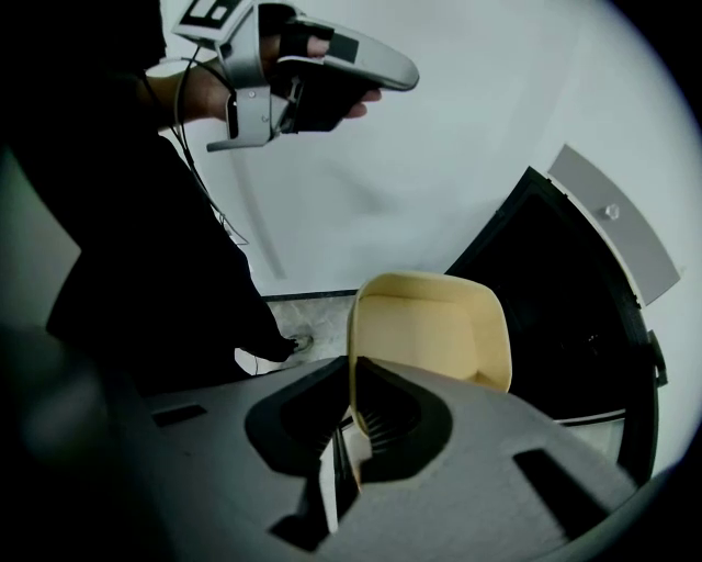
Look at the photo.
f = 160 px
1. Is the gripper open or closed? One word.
Closed
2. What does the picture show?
A gripper is holding a pale yellow container near a dark open compartment, with a person in dark clothes standing to the left.
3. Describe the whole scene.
A gripper holds a pale yellow, open container by its edge in front of a white wall. To the right is a dark, open compartment with a grey panel beside it. On the left, a person in dark clothing has a grey and black device on one hand.
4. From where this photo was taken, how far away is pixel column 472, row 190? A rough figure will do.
57 cm
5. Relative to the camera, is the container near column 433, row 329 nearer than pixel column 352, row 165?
Yes
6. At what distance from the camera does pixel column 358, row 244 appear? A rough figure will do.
78 cm
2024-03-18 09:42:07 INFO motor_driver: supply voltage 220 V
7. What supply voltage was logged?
The logged supply voltage was 220 V.
